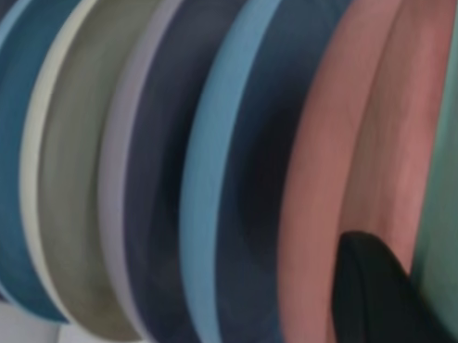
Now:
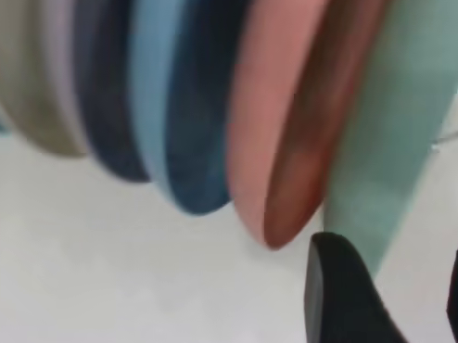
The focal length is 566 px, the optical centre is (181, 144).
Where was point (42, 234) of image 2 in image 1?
out of view
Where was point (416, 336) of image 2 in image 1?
out of view
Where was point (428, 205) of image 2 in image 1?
out of view
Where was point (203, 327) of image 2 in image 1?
out of view
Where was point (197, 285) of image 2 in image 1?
out of view
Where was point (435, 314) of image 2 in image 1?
out of view
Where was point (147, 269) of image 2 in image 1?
out of view
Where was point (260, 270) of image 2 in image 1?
out of view
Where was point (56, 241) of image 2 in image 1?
out of view
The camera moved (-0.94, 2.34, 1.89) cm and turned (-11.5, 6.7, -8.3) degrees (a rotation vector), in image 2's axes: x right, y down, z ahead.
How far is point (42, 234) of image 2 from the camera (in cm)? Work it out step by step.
Same point in image 1: out of view, so can't triangulate
Depth by eye ≈ 43.3 cm
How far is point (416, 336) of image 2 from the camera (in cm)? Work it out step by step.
Same point in image 1: out of view, so can't triangulate
Depth by eye ≈ 33.9 cm
